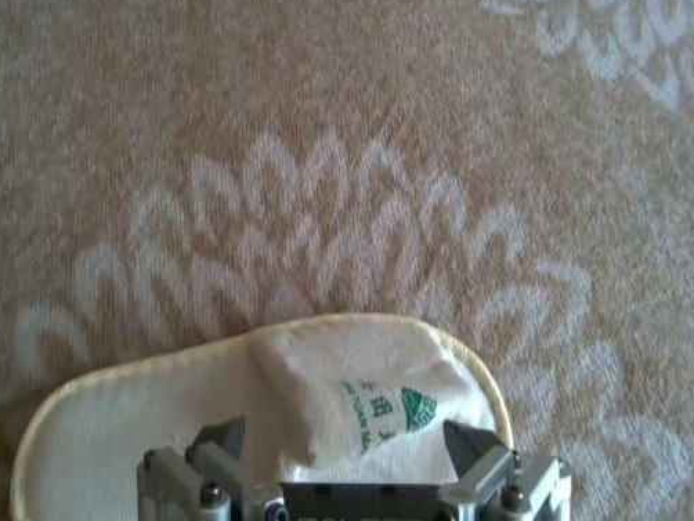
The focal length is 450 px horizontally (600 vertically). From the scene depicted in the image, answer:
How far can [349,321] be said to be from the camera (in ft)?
0.891

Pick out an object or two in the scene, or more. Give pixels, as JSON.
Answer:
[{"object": "white slipper", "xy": [192, 416]}]

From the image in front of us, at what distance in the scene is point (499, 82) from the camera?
0.374 meters

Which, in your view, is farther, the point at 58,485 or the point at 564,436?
the point at 564,436

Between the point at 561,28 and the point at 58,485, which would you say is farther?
the point at 561,28

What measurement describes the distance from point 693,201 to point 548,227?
116 mm

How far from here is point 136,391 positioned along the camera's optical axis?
9.99 inches

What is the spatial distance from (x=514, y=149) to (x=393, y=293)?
0.136 metres

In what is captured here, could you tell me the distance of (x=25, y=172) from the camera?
304 mm

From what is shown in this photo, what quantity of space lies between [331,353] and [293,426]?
0.040m

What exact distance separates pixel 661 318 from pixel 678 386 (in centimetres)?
3.5

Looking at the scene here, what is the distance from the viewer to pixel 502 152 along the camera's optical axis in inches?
13.68

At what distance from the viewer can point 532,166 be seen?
1.133 feet

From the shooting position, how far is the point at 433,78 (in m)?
0.370

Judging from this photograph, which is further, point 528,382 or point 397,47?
point 397,47

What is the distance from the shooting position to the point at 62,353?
26.4 cm

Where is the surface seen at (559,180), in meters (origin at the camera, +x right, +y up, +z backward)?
(0.156, 0.044, -0.342)

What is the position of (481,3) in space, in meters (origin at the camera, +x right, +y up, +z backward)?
(0.117, 0.169, -0.406)
